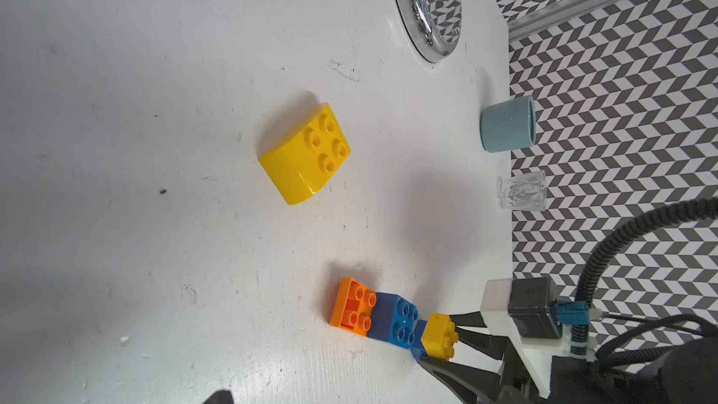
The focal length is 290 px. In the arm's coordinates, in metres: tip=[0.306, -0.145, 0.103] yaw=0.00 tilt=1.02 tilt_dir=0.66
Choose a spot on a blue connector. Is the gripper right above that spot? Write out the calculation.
Blue connector: at (571, 310)
Where the gripper would land: (216, 344)
Offset right in the image ≈ 0.175 m
Offset up in the image ≈ 0.006 m
Image right, in the arm's axes = (cos(yaw), sin(yaw)) = (cos(0.00), sin(0.00)) = (1.000, 0.000)
Image up, in the arm's axes = (-sin(yaw), cos(yaw)) = (0.000, 1.000)
Move = offset right × image right + offset up × image up = 0.175 × (1.000, 0.000) + 0.006 × (0.000, 1.000) = (0.175, 0.006) m
New position = tip + move = (0.306, -0.145) + (0.175, 0.006) = (0.481, -0.139) m
Length of the move = √(0.175² + 0.006²) = 0.175 m
Lined up (within 0.02 m)? 0.175 ≥ 0.02, so no
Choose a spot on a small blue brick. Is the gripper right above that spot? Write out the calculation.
Small blue brick: at (396, 312)
Where the gripper would land: (216, 344)
Offset right in the image ≈ 0.114 m
Offset up in the image ≈ 0.003 m
Image right, in the arm's axes = (cos(yaw), sin(yaw)) = (cos(0.00), sin(0.00)) = (1.000, 0.000)
Image up, in the arm's axes = (-sin(yaw), cos(yaw)) = (0.000, 1.000)
Move = offset right × image right + offset up × image up = 0.114 × (1.000, 0.000) + 0.003 × (0.000, 1.000) = (0.114, 0.003) m
New position = tip + move = (0.306, -0.145) + (0.114, 0.003) = (0.420, -0.142) m
Length of the move = √(0.114² + 0.003²) = 0.114 m
Lined up (within 0.02 m)? 0.114 ≥ 0.02, so no
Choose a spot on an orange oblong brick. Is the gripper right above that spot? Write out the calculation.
Orange oblong brick: at (356, 299)
Where the gripper would land: (216, 344)
Offset right in the image ≈ 0.088 m
Offset up in the image ≈ 0.013 m
Image right, in the arm's axes = (cos(yaw), sin(yaw)) = (cos(0.00), sin(0.00)) = (1.000, 0.000)
Image up, in the arm's axes = (-sin(yaw), cos(yaw)) = (0.000, 1.000)
Move = offset right × image right + offset up × image up = 0.088 × (1.000, 0.000) + 0.013 × (0.000, 1.000) = (0.088, 0.013) m
New position = tip + move = (0.306, -0.145) + (0.088, 0.013) = (0.394, -0.132) m
Length of the move = √(0.088² + 0.013²) = 0.089 m
Lined up (within 0.02 m)? 0.089 ≥ 0.02, so no
